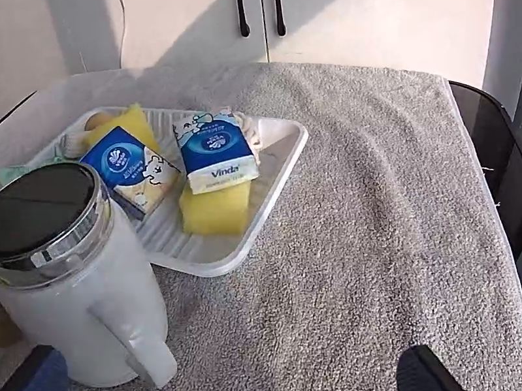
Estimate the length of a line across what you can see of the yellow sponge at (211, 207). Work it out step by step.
Actual size ≈ 5.3 cm
Edge pixels: (179, 207), (247, 207)
Apparent size = 247 − 179 = 68 px
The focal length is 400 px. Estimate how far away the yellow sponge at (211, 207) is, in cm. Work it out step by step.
Depth = focal length × actual size ÷ apparent size = 400 × 5.3 ÷ 68 = 31.2 cm
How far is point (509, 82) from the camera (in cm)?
53.2
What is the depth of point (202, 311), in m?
0.270
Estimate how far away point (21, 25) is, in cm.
69.6
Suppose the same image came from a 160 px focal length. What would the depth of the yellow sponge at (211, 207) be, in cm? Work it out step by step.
Depth = focal length × actual size ÷ apparent size = 160 × 5.3 ÷ 68 = 12.5 cm
